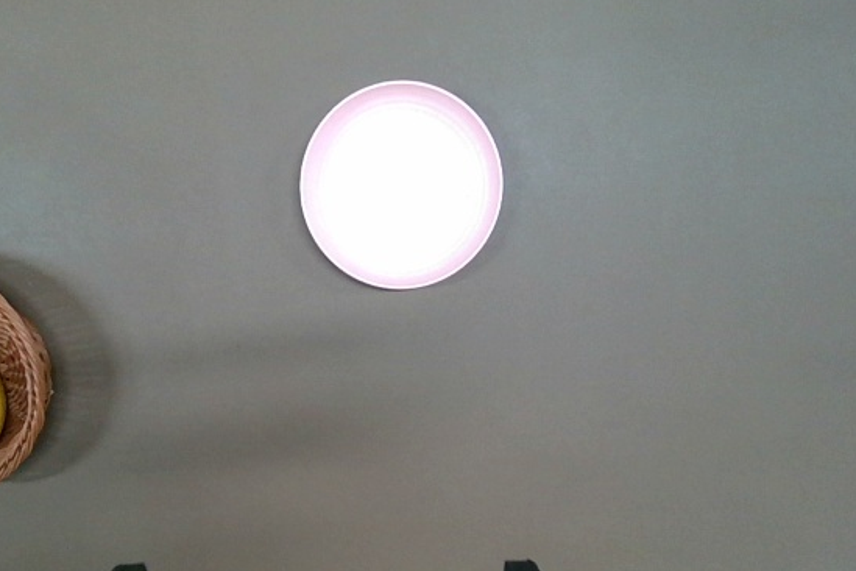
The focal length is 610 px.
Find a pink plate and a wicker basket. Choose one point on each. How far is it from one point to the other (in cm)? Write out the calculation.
Pink plate: at (403, 166), depth ≈ 59.2 cm
Wicker basket: at (14, 345), depth ≈ 57.8 cm
Offset in the image plane ≈ 41.5 cm
Depth offset = 59.2 − 57.8 = 1.4 cm
Straight-line distance = √(offset in the image plane² + depth offset²) = √(41.5² + 1.4²) = 41.5 cm
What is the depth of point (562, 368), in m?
0.636
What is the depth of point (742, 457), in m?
0.649
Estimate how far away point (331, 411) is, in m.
0.652
